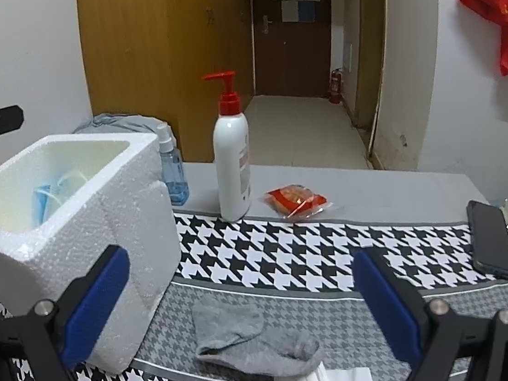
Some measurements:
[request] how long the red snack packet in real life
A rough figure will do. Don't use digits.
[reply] One hundred millimetres.
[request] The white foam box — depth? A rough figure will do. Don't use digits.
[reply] One hundred forty-one millimetres.
